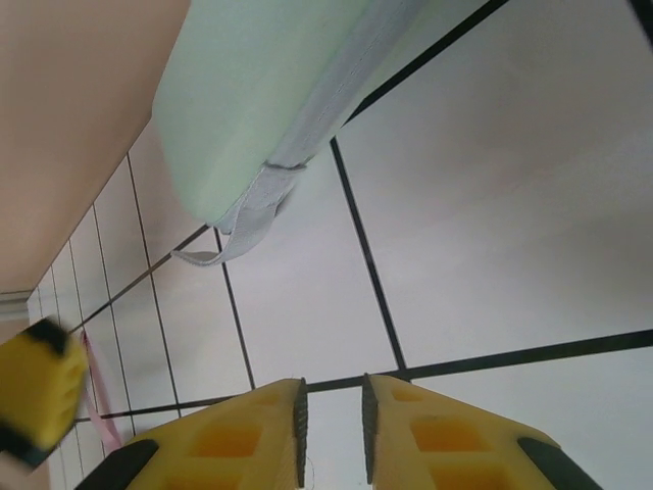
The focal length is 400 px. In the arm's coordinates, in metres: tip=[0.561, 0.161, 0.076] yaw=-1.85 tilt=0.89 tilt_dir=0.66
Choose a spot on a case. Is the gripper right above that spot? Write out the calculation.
Case: pixel (266, 92)
Where the gripper would land: (455, 352)
Offset right in the picture ≈ -0.034 m
Offset up in the picture ≈ 0.084 m
Picture right, in the arm's axes = (cos(yaw), sin(yaw)) = (cos(-1.85), sin(-1.85)) = (-0.276, -0.961)
Picture up, in the arm's axes = (-sin(yaw), cos(yaw)) = (0.961, -0.276)
Move = offset right × picture right + offset up × picture up = -0.034 × (-0.276, -0.961) + 0.084 × (0.961, -0.276) = (0.090, 0.009) m
Goal = tip + move = (0.561, 0.161) + (0.090, 0.009) = (0.651, 0.170) m
Length of the move = √(0.090² + 0.009²) = 0.090 m
Lined up (within 0.02 m)? 0.090 ≥ 0.02, so no
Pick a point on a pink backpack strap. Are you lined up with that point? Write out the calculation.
Pink backpack strap: pixel (101, 397)
Where the gripper would land: (455, 352)
Offset right in the picture ≈ -0.385 m
Offset up in the picture ≈ -0.107 m
Picture right, in the arm's axes = (cos(yaw), sin(yaw)) = (cos(-1.85), sin(-1.85)) = (-0.276, -0.961)
Picture up, in the arm's axes = (-sin(yaw), cos(yaw)) = (0.961, -0.276)
Move = offset right × picture right + offset up × picture up = -0.385 × (-0.276, -0.961) + (-0.107) × (0.961, -0.276) = (0.003, 0.400) m
Goal = tip + move = (0.561, 0.161) + (0.003, 0.400) = (0.564, 0.561) m
Length of the move = √(0.003² + 0.400²) = 0.400 m
Lined up (within 0.02 m)? 0.400 ≥ 0.02, so no
